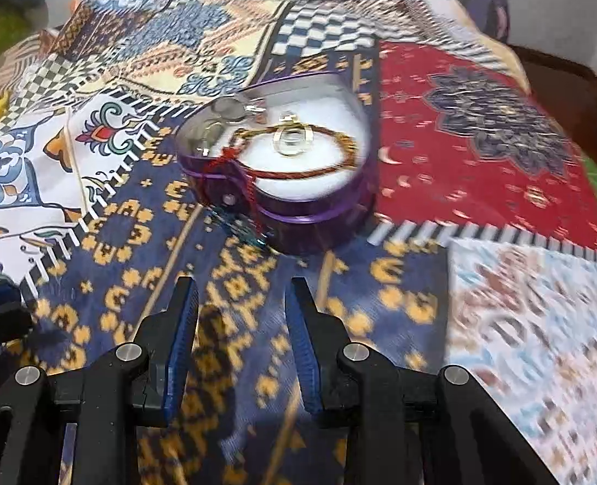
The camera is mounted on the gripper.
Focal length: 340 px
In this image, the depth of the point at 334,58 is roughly 23.1 cm.
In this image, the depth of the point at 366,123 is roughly 14.6 cm.
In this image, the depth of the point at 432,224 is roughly 14.5 cm.
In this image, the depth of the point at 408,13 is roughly 42.2 cm.
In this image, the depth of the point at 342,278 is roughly 13.8 cm.
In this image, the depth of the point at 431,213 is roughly 14.9 cm.
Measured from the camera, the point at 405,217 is 15.1 cm away.
